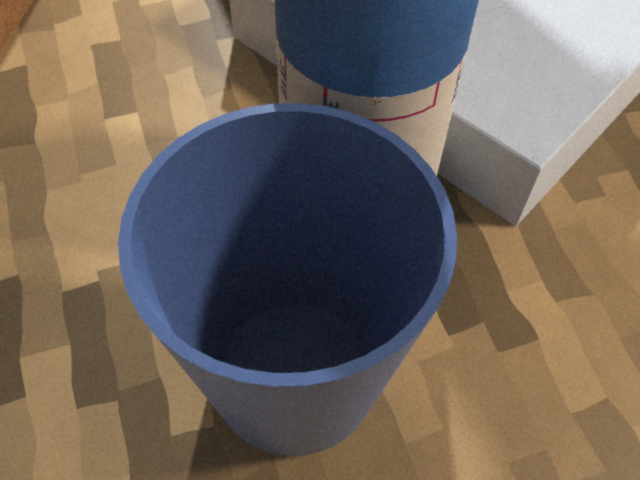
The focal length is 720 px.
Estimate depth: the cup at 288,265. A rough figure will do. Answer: 249 millimetres
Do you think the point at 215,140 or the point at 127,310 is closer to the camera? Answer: The point at 215,140
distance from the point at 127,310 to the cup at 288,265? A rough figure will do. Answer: 67 millimetres
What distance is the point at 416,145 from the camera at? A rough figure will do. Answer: 223 millimetres
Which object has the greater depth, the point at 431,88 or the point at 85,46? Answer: The point at 85,46
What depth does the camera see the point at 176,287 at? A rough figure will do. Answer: 208 millimetres
